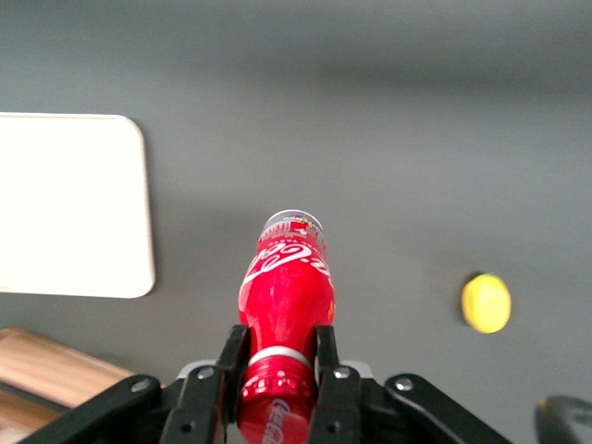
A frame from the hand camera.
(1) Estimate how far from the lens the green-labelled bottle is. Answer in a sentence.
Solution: The camera can't see the green-labelled bottle from here.
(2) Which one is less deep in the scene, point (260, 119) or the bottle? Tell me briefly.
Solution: The bottle, by the look of it.
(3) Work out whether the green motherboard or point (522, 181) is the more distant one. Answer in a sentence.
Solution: I can't spot any green motherboard.
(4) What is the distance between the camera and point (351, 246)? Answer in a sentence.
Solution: Point (351, 246) sits about 50.8 centimeters away.
